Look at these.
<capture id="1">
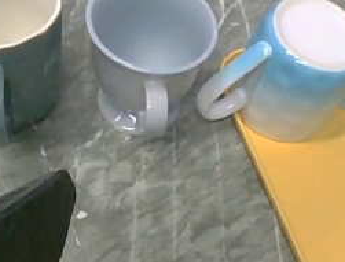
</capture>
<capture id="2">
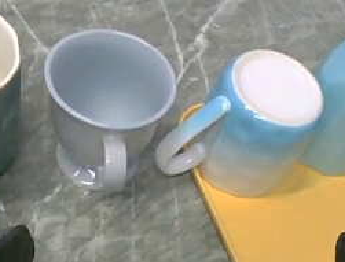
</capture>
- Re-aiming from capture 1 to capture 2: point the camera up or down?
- up
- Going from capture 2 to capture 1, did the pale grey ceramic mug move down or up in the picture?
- up
